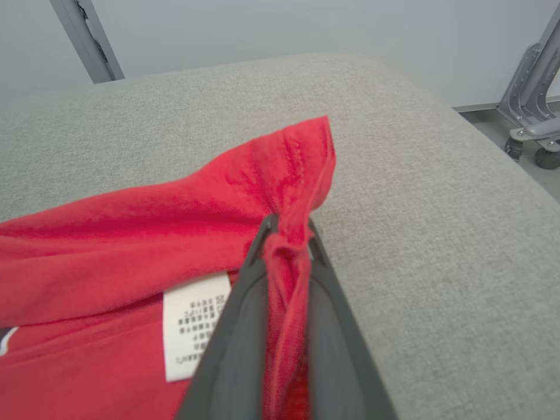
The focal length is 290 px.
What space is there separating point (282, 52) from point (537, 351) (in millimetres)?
625

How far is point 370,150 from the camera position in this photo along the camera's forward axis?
0.210 m

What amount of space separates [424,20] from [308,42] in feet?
0.829

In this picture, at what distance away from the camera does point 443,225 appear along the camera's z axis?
16.7 centimetres

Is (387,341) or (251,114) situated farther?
(251,114)

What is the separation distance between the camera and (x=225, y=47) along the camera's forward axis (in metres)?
0.570

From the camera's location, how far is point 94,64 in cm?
55.8

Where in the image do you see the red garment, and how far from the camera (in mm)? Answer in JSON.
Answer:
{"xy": [122, 233], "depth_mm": 133}

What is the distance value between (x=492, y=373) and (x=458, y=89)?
0.773 m

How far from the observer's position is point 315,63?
0.324 metres

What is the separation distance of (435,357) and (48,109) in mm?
374

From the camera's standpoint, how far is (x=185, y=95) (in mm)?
276

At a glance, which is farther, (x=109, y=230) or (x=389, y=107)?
(x=389, y=107)

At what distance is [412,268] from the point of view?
149 mm

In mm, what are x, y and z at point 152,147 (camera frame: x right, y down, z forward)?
(-96, -47, 217)

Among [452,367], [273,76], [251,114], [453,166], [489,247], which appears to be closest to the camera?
[452,367]

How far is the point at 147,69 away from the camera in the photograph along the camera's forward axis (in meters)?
0.578

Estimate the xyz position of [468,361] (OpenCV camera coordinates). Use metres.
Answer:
(0.083, 0.067, 0.121)
